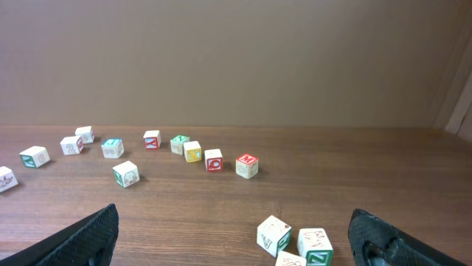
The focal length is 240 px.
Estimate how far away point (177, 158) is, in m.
0.49
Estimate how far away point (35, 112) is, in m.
0.64
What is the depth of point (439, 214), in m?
0.35
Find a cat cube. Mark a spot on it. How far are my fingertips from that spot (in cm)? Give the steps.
Where the fingertips would meet: at (233, 220), depth: about 9.5 cm
Cat cube: at (274, 230), depth: about 28.9 cm
Forward = object depth - fingertip depth = 28.9 - 9.5 = 19.4 cm
Right of the fingertips: about 5.0 cm
Down from the fingertips: about 8.3 cm
Total distance = sqrt(forward^2 + right^2 + down^2) = sqrt(19.4^2 + 5.0^2 + 8.3^2) = 21.7 cm
